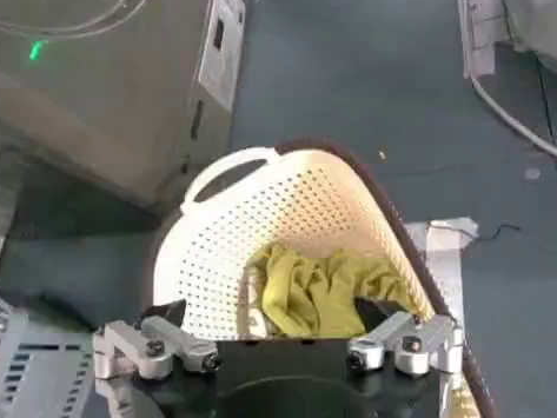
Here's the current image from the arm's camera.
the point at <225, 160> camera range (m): 0.393
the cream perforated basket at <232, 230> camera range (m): 0.471
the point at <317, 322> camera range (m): 0.463
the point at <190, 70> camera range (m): 0.620
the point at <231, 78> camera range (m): 0.725
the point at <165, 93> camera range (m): 0.570
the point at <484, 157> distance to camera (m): 0.493
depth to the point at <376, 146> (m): 0.567
